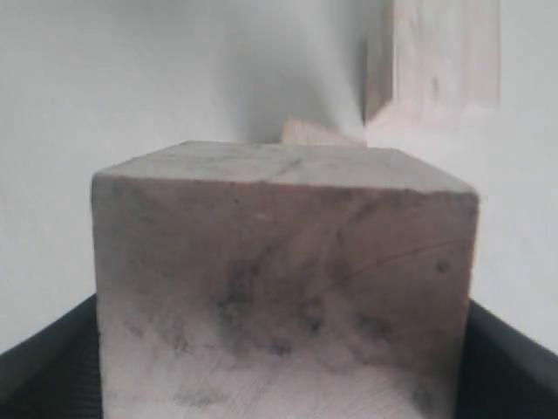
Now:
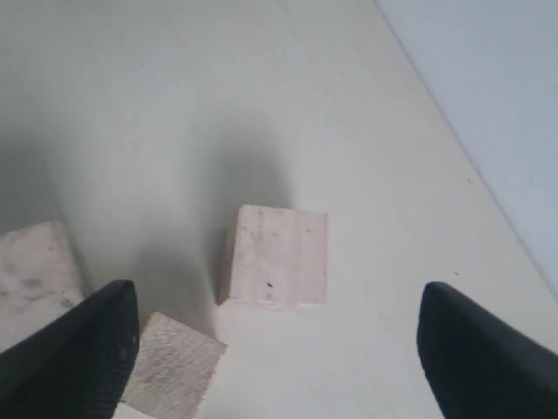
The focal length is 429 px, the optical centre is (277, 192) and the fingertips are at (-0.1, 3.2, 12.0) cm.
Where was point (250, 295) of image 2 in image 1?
[415, 98]
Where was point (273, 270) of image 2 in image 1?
[438, 64]
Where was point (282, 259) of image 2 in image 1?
[447, 49]
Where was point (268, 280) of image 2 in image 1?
[434, 77]
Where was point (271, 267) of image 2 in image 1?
[435, 61]
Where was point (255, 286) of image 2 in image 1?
[419, 86]
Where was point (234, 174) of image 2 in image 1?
out of view
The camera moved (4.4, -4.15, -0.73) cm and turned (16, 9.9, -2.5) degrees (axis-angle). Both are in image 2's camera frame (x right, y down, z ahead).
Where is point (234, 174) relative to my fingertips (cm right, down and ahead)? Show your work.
Match in image 1: out of view, so can't triangulate
Depth ≈ 34.8 cm
Right of the camera = (x − centre x) × depth ÷ focal length = (234 − 277) × 34.8 ÷ 429 = -3.5 cm
Down from the camera = (y − centre y) × depth ÷ focal length = (174 − 192) × 34.8 ÷ 429 = -1.5 cm
Offset = (right, down, depth) − fingertips = (-3.5, -1.5, 34.8) − (-0.1, 3.2, 12.0) = (-3.4, -4.7, 22.8) cm
Would closing now pinch that exact spot? no
